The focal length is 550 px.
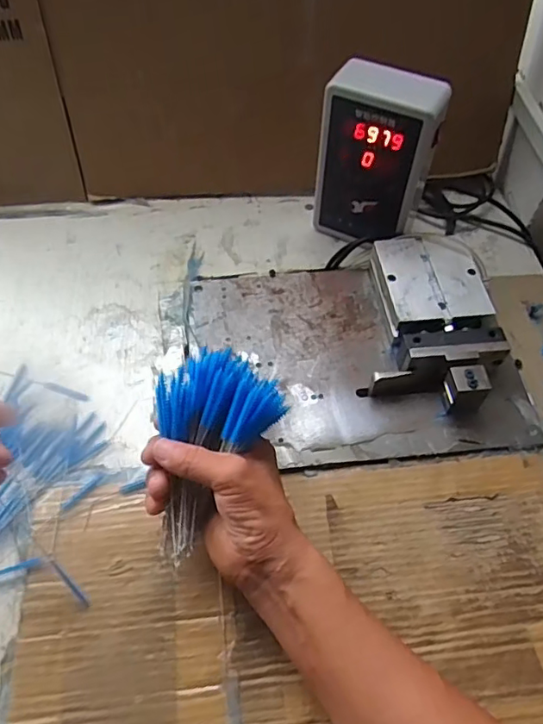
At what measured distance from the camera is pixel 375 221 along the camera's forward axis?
60.0cm

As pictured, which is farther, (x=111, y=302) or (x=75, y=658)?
(x=111, y=302)

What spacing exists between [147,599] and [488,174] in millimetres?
627

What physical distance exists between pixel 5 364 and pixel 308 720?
41.3 cm

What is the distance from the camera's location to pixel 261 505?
0.366m

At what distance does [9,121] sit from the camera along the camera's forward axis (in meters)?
0.638

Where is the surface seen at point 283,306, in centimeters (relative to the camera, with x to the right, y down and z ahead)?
(1.3, -5.9, 57.5)

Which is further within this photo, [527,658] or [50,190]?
[50,190]

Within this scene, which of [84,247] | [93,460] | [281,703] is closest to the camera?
[281,703]

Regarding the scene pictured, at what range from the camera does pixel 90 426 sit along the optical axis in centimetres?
49.9

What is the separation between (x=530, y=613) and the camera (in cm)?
42.0

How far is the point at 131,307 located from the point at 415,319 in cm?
29.6

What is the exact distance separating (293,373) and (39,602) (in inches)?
11.18

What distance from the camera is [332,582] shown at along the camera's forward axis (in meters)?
0.365

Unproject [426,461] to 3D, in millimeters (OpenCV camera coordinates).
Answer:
(136, 88, 482)

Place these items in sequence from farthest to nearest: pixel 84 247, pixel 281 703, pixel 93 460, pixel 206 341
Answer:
pixel 84 247, pixel 206 341, pixel 93 460, pixel 281 703

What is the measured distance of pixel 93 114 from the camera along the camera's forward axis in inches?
25.03

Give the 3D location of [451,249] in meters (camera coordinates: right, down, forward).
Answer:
(0.188, -0.118, 0.571)

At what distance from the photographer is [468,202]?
2.200ft

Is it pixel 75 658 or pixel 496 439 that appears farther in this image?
pixel 496 439

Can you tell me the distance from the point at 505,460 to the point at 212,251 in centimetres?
38.2

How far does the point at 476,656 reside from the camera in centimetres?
40.1

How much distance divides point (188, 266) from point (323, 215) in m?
0.168
